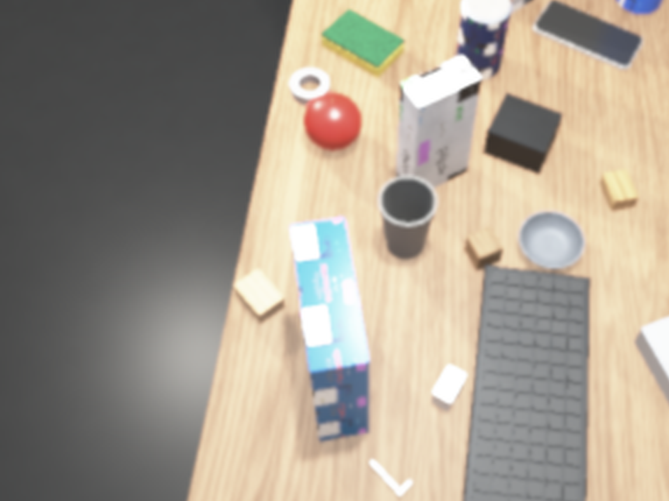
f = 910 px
Depth estimate for the phone at (588,33), please.

128.9 centimetres.

How much distance separates the camera from the box at (437,122)?

104.5 centimetres.

Between point (488,443) and the phone at (588,33), how far is it?

64.4 centimetres.

Identify the one closer to the camera: point (413,61) or point (301,257).

Point (301,257).

From where this photo was taken, how far away is point (504,332)?

104.6 centimetres.

Tell me the distance from the viewpoint to point (569,320).

105.0 centimetres.

